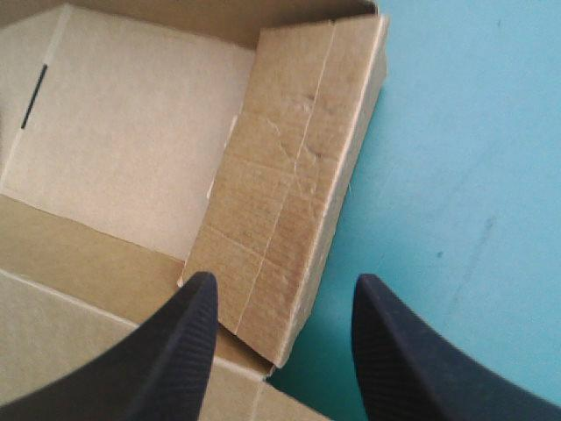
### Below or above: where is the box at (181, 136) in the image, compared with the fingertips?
above

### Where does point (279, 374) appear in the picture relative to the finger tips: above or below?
below

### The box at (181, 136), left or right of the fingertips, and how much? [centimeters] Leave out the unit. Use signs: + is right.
-7.7

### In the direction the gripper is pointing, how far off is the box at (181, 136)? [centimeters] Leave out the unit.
22.4

